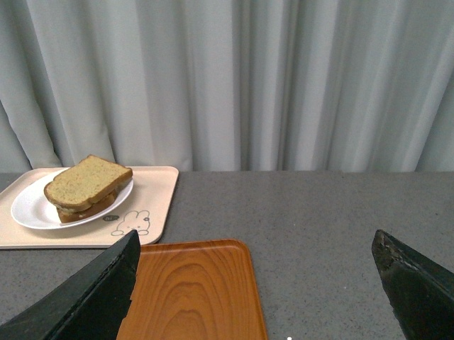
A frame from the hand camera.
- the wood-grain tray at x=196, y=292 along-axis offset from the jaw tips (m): 0.190
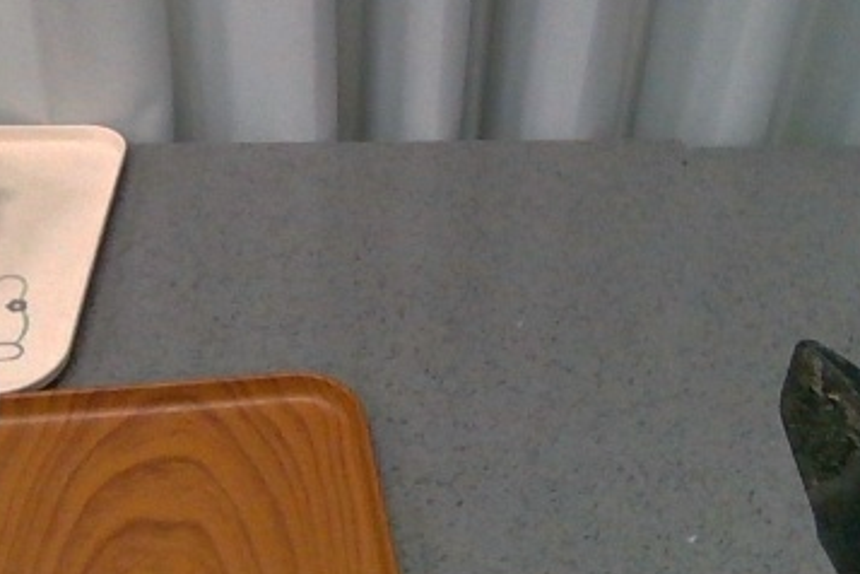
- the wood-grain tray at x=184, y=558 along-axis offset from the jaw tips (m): 0.188
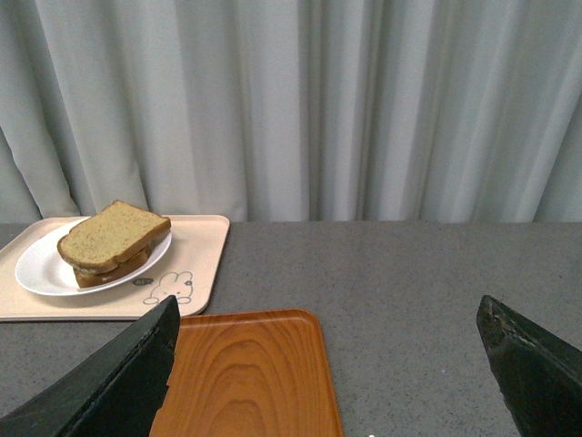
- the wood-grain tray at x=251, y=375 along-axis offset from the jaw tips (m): 0.190
